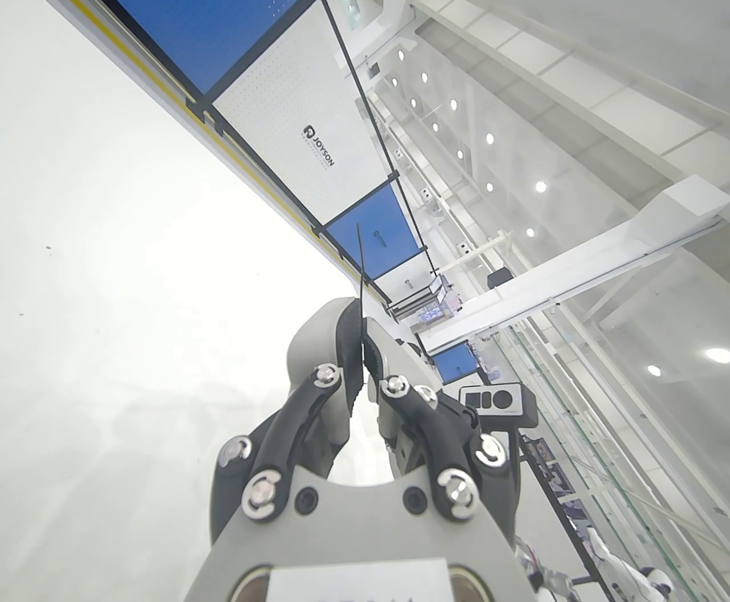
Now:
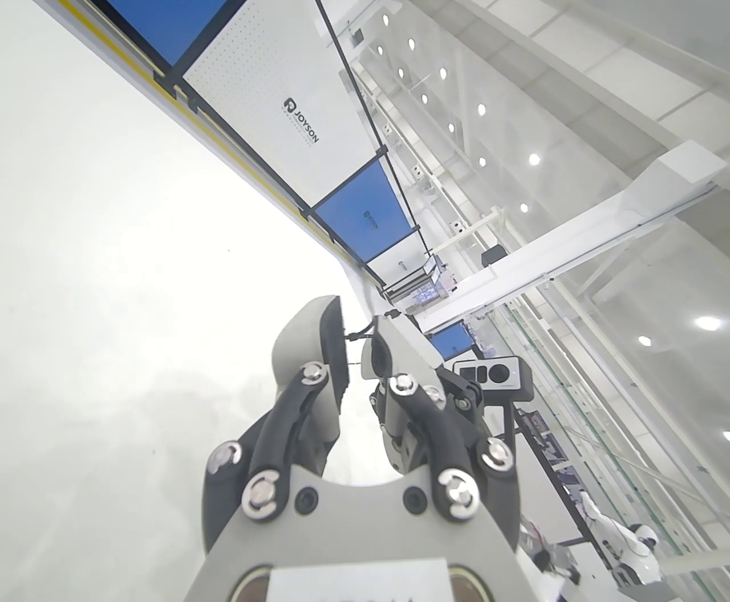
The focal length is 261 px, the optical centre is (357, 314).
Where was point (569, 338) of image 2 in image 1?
[576, 364]
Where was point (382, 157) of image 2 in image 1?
[393, 181]
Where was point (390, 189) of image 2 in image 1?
[399, 210]
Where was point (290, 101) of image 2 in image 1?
[309, 128]
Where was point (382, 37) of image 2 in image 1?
[397, 71]
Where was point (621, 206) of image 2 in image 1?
[627, 235]
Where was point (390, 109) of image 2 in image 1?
[402, 135]
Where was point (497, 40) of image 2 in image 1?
[506, 75]
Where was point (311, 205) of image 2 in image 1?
[323, 223]
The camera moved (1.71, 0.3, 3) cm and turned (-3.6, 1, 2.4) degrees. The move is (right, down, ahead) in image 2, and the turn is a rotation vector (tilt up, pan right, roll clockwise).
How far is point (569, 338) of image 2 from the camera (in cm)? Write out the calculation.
Same point in image 1: (576, 364)
Lens distortion: small
With the camera's turn undone = (576, 364) rotated by (3.6, -1, -2.4) degrees = (568, 338)
Parallax in x = 568 - 569 = -1 px, too small to triangulate
Depth ≈ 455.1 cm
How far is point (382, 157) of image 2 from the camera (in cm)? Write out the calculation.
Same point in image 1: (393, 181)
Lens distortion: small
With the camera's turn undone = (393, 181) rotated by (3.6, -1, -2.4) degrees = (383, 159)
Parallax in y = 159 - 157 = 2 px, too small to triangulate
Depth ≈ 239.1 cm
